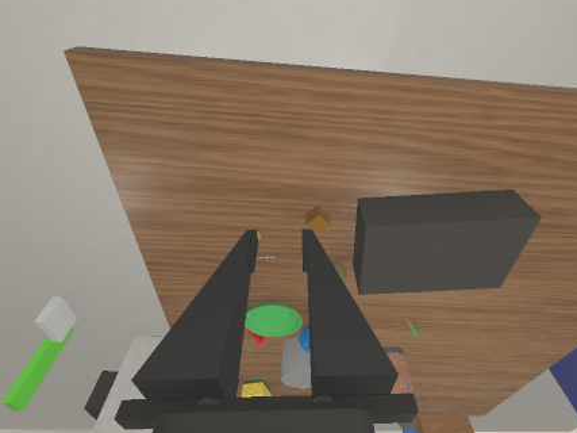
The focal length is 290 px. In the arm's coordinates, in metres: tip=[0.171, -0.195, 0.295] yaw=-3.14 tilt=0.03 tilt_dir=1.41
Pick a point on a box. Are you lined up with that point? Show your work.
Box: pixel (439, 241)
Spot straight below the gripper: (288, 100)
Error right in the picture ≈ 0.206 m
Error up in the picture ≈ -0.168 m
Picture right, in the arm's axes = (cos(yaw), sin(yaw)) = (cos(-3.14), sin(-3.14)) = (-1.000, -0.002)
Picture up, in the arm's axes = (-sin(yaw), cos(yaw)) = (0.002, -1.000)
Move = error right × picture right + error up × picture up = 0.206 × (-1.000, -0.002) + (-0.168) × (0.002, -1.000) = (-0.206, 0.168) m
Target = tip + move = (0.171, -0.195) + (-0.206, 0.168) = (-0.035, -0.027) m
Distance to move = √((-0.206)² + 0.168²) = 0.266 m
Lined up (within 0.02 m)? 0.266 ≥ 0.02, so no
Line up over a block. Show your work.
Block: pixel (318, 219)
Spot straight below the gripper: (288, 100)
Error right in the picture ≈ 0.041 m
Error up in the picture ≈ -0.162 m
Picture right, in the arm's axes = (cos(yaw), sin(yaw)) = (cos(-3.14), sin(-3.14)) = (-1.000, -0.002)
Picture up, in the arm's axes = (-sin(yaw), cos(yaw)) = (0.002, -1.000)
Move = error right × picture right + error up × picture up = 0.041 × (-1.000, -0.002) + (-0.162) × (0.002, -1.000) = (-0.041, 0.162) m
Target = tip + move = (0.171, -0.195) + (-0.041, 0.162) = (0.130, -0.033) m
Distance to move = √((-0.041)² + 0.162²) = 0.167 m
Lined up before moving (within 0.02 m)? 0.167 ≥ 0.02, so no
